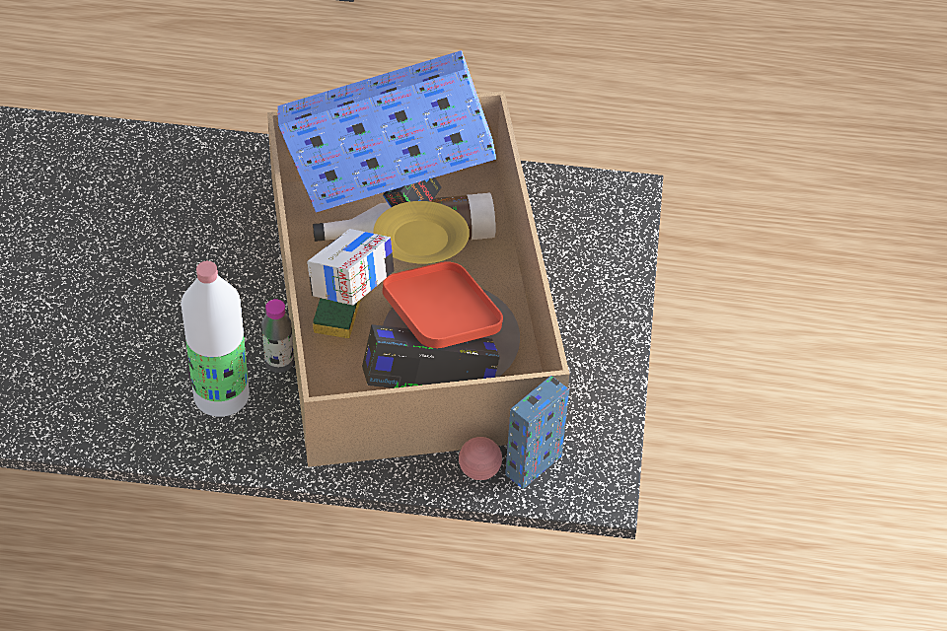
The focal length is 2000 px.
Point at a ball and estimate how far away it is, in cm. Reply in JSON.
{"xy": [480, 458], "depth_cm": 303.7}
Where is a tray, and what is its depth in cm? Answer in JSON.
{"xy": [442, 305], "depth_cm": 315.6}
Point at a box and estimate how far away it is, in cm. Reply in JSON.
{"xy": [537, 432], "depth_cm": 298.3}
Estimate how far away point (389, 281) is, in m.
3.181
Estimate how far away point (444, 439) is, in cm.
308.9
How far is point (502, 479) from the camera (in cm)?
308.7
